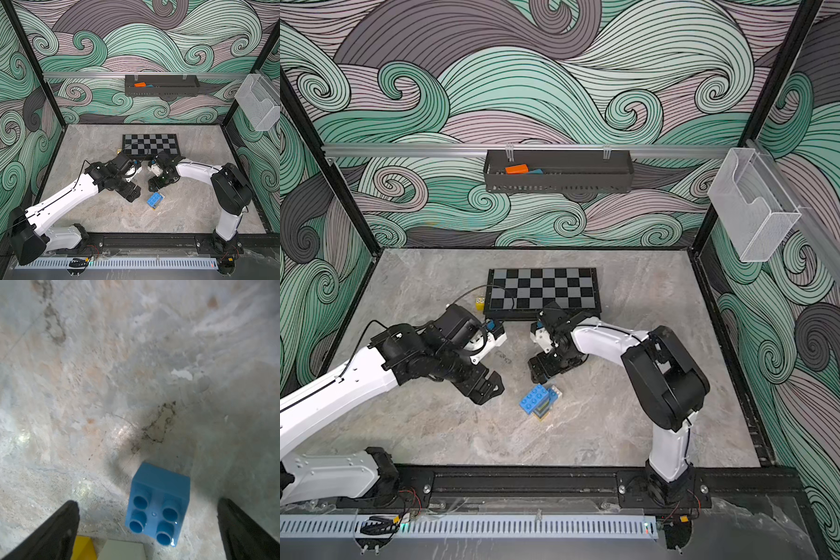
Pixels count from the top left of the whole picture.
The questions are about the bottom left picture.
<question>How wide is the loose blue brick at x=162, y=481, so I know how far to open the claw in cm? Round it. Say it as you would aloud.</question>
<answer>three centimetres</answer>
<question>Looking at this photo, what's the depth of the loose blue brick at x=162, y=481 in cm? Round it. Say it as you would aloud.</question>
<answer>nine centimetres</answer>
